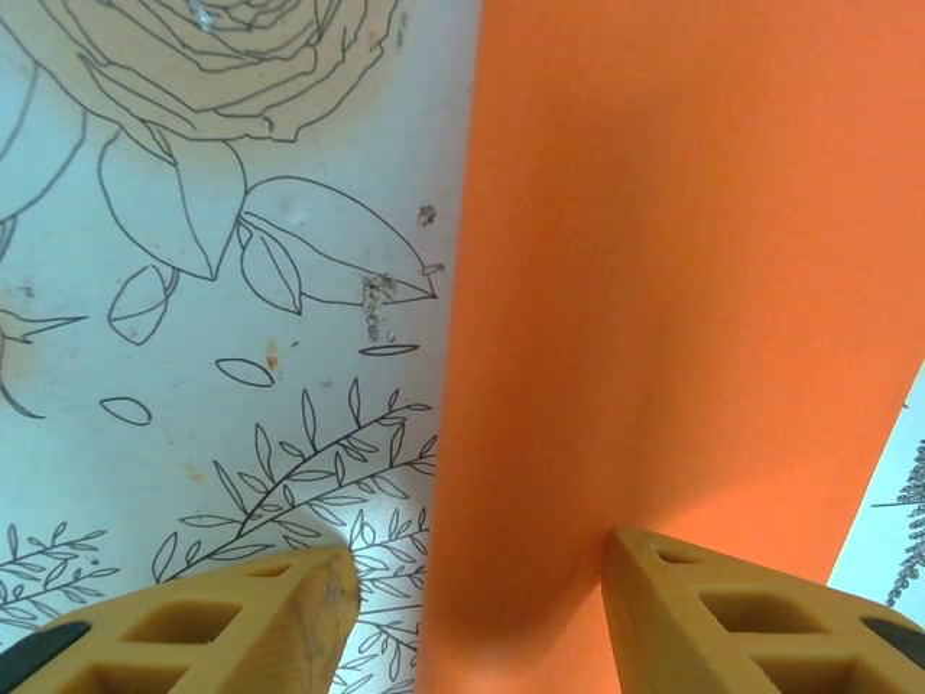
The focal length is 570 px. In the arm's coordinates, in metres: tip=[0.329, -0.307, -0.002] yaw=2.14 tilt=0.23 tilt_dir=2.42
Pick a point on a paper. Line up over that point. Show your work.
Paper: at (680, 289)
Where the gripper would land: (468, 559)
Gap right in the image: about 0.032 m
Gap up in the image: about 0.043 m
Image right, in the arm's axes = (cos(yaw), sin(yaw)) = (cos(2.14), sin(2.14)) = (-0.539, 0.842)
Image up, in the arm's axes = (-sin(yaw), cos(yaw)) = (-0.842, -0.539)
Move = gap right * image right + gap up * image up = 0.032 * (-0.539, 0.842) + 0.043 * (-0.842, -0.539) = (-0.053, 0.004) m
Target = tip + move = (0.329, -0.307) + (-0.053, 0.004) = (0.276, -0.303) m
Distance to move = sqrt((-0.053)^2 + 0.004^2) = 0.053 m
Lined up already (within 0.02 m)? 0.053 >= 0.02, so no
